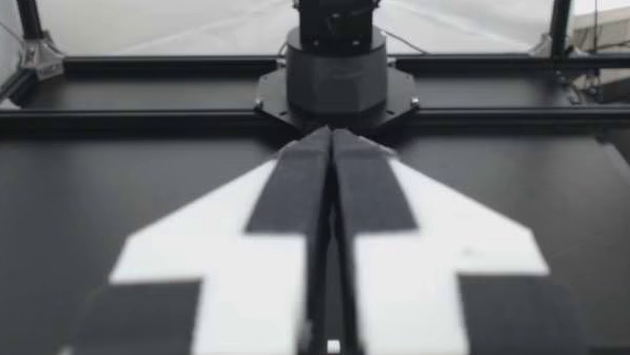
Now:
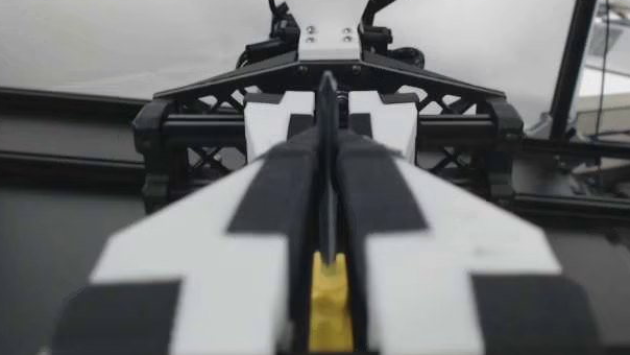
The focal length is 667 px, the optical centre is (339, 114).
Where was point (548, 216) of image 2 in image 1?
[546, 125]
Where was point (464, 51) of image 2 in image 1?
out of view
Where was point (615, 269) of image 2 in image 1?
[601, 164]
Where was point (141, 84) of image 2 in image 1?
[187, 40]
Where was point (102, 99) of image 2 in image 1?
[157, 58]
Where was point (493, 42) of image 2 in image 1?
out of view
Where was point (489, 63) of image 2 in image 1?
out of view
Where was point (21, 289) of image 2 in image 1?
[119, 216]
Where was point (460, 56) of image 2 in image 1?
out of view
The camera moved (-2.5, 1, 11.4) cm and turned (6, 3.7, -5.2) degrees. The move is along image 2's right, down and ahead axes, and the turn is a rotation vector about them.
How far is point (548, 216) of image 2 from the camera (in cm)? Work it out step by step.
Same point in image 1: (546, 125)
Lens distortion: small
With the camera's turn undone = (546, 125) rotated by (-6, -3.7, 5.2) degrees = (496, 211)
Disparity in x = 496 - 548 = -52 px
Pixels from centre = 496 - 339 = 157 px
Depth = (focal length × move right - pixels from centre × move ahead) / disparity = (667 × (-2.5) - 157 × 11.4) / (-52) = (-1667.5 - 1789.8) / (-52) = -3457.3 / (-52) = 66.5 cm
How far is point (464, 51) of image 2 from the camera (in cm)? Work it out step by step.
Same point in image 1: out of view, so can't triangulate
Depth by eye ≈ 83.3 cm
